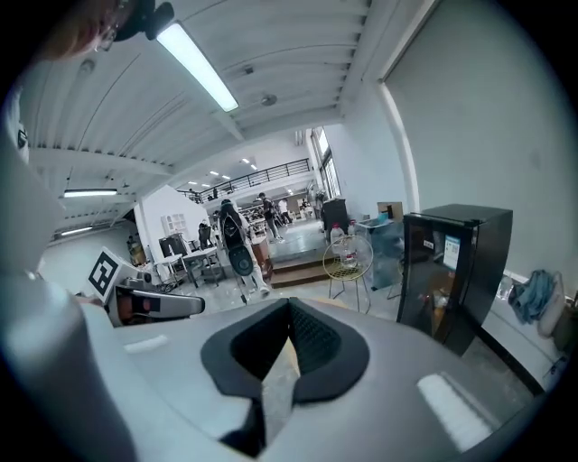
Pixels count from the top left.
### Would the surface at (375,225) be farther from the viewpoint than the surface at (401,183)? Reply YES or NO.
YES

### From this vantage point, how far off is the surface at (335,144)? Reply in plain English.
2.94 meters, roughly.

### what is distance of the surface at (293,158) to the camera
Reply in plain English.
It's 4.19 meters away.

